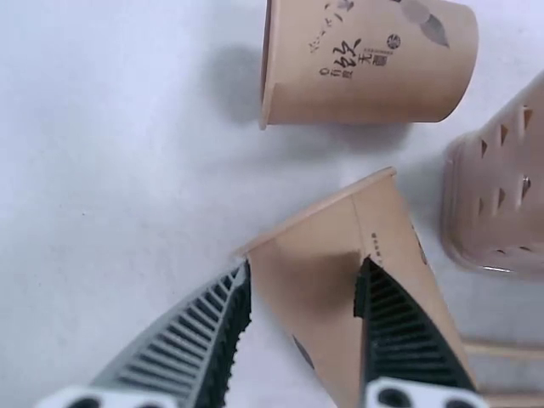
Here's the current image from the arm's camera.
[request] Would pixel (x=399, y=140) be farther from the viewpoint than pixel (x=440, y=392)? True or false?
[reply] True
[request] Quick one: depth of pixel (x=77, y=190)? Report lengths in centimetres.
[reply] About 19.8cm from the camera.
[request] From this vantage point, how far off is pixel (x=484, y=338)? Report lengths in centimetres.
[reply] Close to 18.3cm.
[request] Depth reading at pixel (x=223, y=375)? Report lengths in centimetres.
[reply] Looks like 9.4cm.
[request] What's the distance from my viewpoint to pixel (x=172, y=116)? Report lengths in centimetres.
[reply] Maybe 20.7cm.
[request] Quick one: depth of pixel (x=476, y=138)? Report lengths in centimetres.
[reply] 17.9cm.
